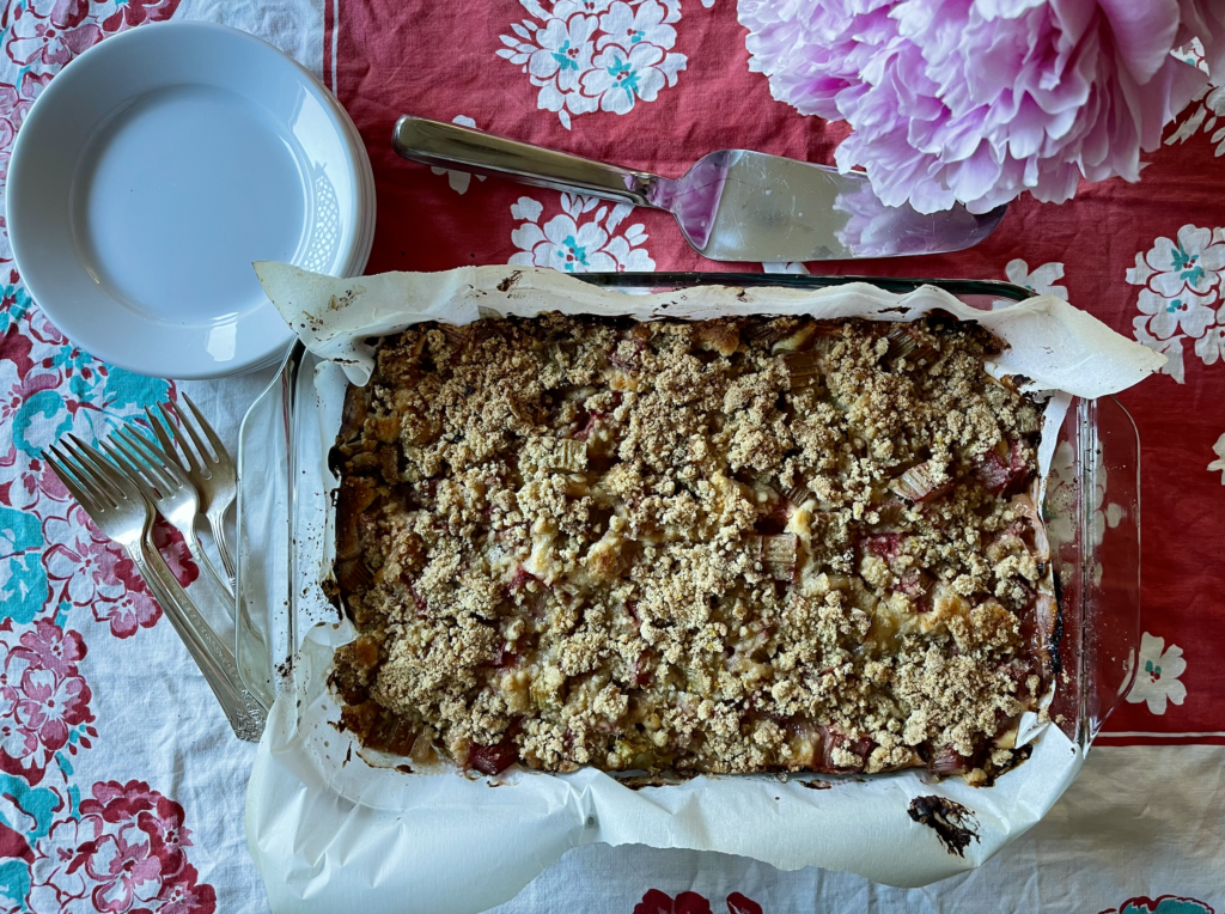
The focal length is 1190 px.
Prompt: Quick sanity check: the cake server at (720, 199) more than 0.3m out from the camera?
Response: yep

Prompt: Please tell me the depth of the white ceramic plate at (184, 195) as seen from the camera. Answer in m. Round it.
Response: 0.54m

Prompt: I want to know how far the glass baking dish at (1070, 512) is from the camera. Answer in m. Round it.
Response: 0.50m

